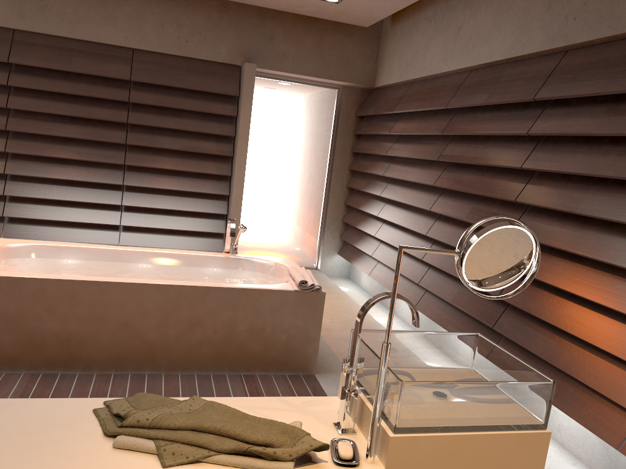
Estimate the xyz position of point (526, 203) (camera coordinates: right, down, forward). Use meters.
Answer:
(1.18, -0.17, 2.99)

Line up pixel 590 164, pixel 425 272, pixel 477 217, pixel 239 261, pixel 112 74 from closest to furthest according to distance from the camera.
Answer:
pixel 590 164 → pixel 477 217 → pixel 239 261 → pixel 425 272 → pixel 112 74

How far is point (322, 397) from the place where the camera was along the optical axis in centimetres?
152

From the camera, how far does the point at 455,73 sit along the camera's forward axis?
13.6 feet

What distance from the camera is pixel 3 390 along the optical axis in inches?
100

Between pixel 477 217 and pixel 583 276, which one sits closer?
pixel 583 276

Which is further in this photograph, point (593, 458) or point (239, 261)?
point (239, 261)

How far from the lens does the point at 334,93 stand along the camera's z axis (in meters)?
5.72

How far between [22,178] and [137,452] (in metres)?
4.41

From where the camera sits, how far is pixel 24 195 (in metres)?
4.79

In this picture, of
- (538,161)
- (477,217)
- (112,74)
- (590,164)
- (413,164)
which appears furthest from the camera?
(112,74)

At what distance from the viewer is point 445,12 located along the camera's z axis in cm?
419

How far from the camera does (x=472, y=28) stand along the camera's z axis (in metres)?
3.81

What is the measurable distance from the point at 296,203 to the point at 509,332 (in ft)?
10.4

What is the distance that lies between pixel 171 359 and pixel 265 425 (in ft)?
5.99

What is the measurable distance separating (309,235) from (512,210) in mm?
2989

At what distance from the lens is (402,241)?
451 centimetres

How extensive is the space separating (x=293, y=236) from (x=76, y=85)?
2.55 m

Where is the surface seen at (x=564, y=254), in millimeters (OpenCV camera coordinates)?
(1294, 102, 2789)

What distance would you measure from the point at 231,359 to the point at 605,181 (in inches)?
83.6

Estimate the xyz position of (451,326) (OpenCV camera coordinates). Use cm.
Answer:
(93, 62, 366)

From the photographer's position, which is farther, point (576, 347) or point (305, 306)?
point (305, 306)

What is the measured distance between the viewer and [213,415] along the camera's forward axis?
1295 mm
